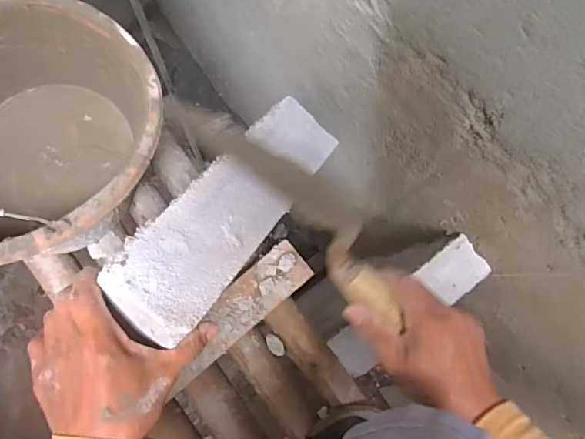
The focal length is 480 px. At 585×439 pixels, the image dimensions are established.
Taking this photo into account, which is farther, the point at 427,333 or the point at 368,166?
the point at 368,166

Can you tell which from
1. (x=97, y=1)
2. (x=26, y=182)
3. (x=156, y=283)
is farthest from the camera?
(x=97, y=1)

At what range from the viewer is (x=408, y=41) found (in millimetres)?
565

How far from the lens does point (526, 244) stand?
62.1 centimetres

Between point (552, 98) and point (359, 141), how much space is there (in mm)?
557

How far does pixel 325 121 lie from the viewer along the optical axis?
105.5 centimetres

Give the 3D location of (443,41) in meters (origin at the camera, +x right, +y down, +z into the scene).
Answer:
(0.161, -0.189, 0.509)

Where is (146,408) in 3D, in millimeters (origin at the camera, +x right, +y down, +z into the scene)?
(-99, 129, 326)

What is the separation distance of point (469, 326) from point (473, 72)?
26.8 cm

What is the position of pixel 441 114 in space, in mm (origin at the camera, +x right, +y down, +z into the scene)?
(187, -132, 601)

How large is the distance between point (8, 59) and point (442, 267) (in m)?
0.65

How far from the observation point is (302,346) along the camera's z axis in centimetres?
60.9

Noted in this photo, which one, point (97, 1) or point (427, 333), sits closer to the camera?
point (427, 333)

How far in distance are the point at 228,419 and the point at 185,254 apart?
31.5 centimetres

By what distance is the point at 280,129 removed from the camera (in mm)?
472

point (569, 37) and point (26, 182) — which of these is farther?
point (26, 182)

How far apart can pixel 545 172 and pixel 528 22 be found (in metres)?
0.17

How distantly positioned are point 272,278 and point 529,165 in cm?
31.4

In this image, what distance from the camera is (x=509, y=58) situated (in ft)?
1.43

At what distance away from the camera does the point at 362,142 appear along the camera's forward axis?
3.163 feet

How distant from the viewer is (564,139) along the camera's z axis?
1.447 feet

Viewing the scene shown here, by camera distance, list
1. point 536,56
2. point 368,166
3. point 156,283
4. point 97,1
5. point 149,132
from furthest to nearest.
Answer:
point 97,1, point 368,166, point 149,132, point 536,56, point 156,283

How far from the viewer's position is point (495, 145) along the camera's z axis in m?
0.54
